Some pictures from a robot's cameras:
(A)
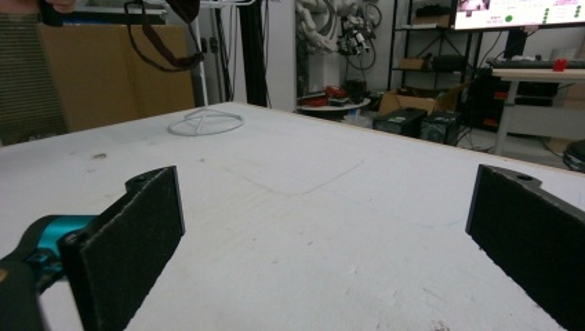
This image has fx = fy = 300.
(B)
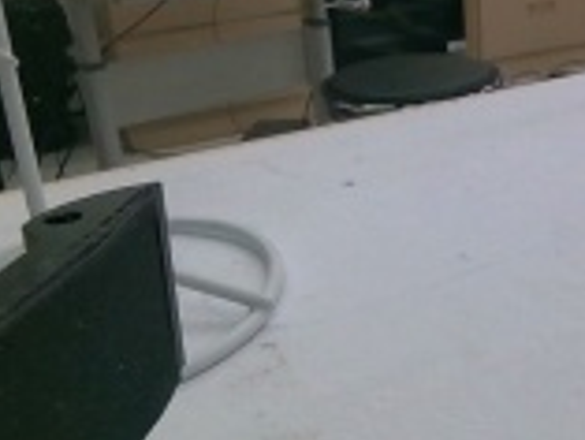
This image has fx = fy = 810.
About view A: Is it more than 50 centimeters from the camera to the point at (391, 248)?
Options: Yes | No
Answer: No
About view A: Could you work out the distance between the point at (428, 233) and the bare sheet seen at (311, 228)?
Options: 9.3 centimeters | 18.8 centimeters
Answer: 9.3 centimeters
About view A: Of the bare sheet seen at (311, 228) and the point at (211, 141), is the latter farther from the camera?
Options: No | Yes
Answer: Yes
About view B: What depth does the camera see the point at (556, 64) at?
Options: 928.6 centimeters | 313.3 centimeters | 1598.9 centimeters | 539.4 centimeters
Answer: 313.3 centimeters
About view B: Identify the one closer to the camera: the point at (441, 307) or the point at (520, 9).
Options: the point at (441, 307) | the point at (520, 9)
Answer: the point at (441, 307)
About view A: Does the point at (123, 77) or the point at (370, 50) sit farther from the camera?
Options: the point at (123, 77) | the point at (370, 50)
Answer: the point at (370, 50)
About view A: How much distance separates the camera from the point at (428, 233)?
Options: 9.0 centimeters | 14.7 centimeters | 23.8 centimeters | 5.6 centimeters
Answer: 23.8 centimeters
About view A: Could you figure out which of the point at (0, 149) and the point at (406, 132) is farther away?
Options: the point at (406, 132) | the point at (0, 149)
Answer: the point at (406, 132)
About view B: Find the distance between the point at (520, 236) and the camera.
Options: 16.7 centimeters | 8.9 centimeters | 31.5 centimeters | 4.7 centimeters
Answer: 31.5 centimeters
